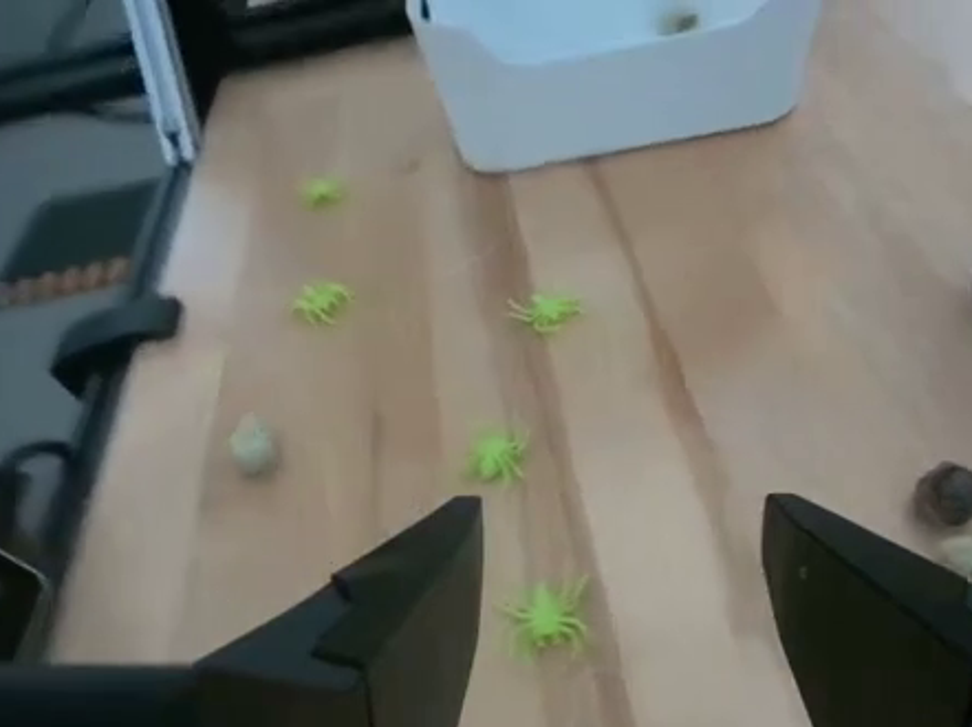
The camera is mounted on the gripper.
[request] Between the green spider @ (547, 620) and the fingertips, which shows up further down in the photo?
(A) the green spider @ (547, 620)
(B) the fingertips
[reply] A
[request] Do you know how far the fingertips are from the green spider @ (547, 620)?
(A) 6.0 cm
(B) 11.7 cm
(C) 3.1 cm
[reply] B
